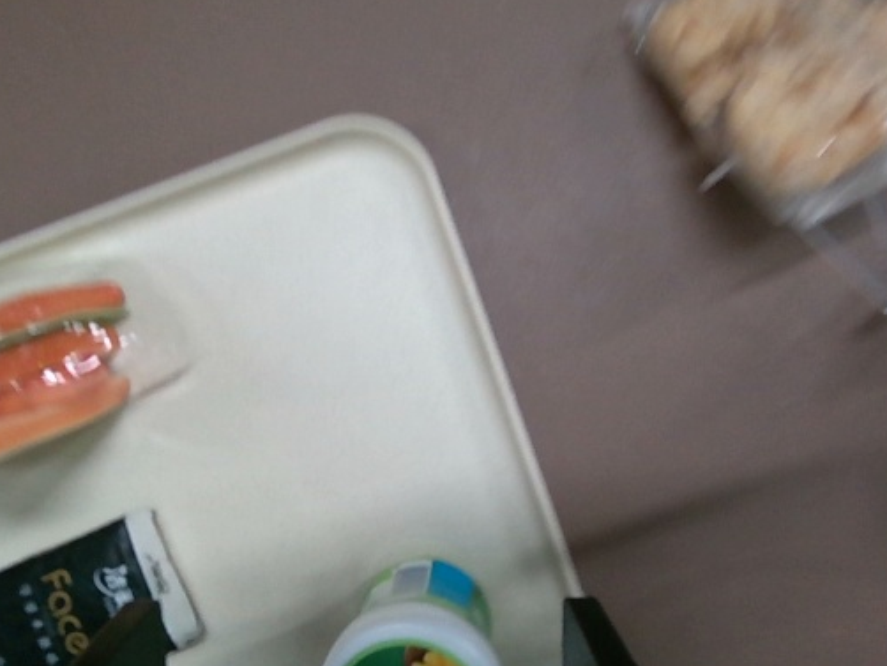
[request] The packet at pixel (37, 610), left of the hand or right of it?
[reply] left
[request] Where is the tray at pixel (336, 437) left-right relative to the gripper fingers, and how far? No need to be exact.
[reply] 0.02 m left
[request] Question for the scene: gripper goes 0.23 m ahead in its facing direction — is the tray at pixel (336, 437) still beyond it? (Y/N)
[reply] N
[request] Along the gripper's axis, how far is the packet at pixel (37, 610) ahead of the jaws? No need to be exact.
[reply] 0.09 m
